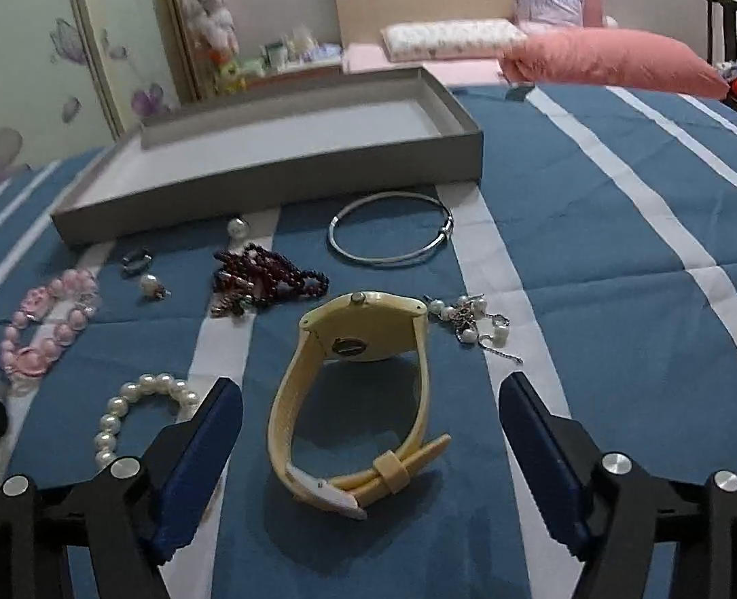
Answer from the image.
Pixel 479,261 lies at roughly 20.8 cm from the camera.
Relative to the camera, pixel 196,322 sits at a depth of 20.0 cm.
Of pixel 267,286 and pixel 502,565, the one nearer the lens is pixel 502,565.
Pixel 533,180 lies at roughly 26.0 cm from the camera.
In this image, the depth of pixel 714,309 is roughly 16.0 cm.
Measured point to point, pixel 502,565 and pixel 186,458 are 9.8 cm apart.
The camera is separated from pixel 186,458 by 7.5 cm.
